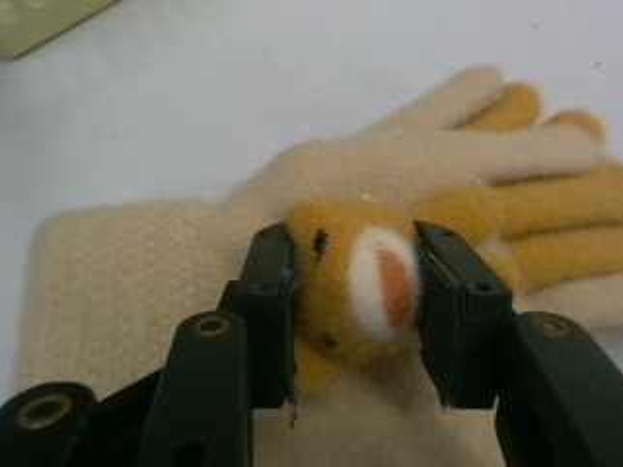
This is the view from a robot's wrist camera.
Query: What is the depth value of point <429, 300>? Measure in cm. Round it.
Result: The camera is 9cm from point <429, 300>.
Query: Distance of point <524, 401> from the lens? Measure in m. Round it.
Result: It's 0.06m away.
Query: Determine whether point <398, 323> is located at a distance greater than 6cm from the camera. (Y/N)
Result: Y
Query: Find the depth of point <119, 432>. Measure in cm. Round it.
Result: 6cm.
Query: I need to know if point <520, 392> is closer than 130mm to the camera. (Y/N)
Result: Y
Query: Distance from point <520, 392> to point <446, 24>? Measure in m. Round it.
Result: I get 0.19m.
